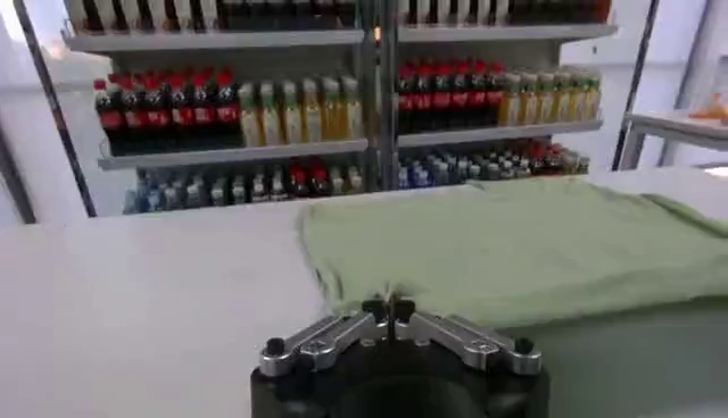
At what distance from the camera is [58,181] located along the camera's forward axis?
5.878 feet

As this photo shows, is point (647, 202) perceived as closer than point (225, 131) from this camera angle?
Yes

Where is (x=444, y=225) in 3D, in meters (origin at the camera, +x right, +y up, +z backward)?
(0.115, -0.017, -0.549)

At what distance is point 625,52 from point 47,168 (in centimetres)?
310.3

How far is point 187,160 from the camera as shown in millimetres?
1254

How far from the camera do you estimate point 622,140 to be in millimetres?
1485

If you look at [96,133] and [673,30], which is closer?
[96,133]

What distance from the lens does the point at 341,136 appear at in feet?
4.467

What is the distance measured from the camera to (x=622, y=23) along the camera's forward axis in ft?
6.731

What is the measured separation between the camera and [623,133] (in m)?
1.470

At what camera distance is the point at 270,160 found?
1.542 m

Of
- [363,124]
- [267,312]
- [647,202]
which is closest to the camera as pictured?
[267,312]

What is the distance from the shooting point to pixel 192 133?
126.4 cm

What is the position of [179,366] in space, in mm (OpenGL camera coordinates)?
(-162, -133, -324)

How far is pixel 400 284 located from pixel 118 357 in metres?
0.277

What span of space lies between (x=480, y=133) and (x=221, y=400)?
4.419 ft

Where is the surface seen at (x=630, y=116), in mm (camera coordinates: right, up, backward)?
(990, 364, -1387)

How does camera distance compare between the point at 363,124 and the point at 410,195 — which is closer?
the point at 410,195

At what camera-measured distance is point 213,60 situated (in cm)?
142.0

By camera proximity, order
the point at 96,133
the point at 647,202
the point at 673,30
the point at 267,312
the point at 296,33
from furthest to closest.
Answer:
the point at 673,30
the point at 96,133
the point at 296,33
the point at 647,202
the point at 267,312

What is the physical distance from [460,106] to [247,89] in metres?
0.769

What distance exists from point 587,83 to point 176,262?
1616 millimetres

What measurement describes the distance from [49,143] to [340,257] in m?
1.947
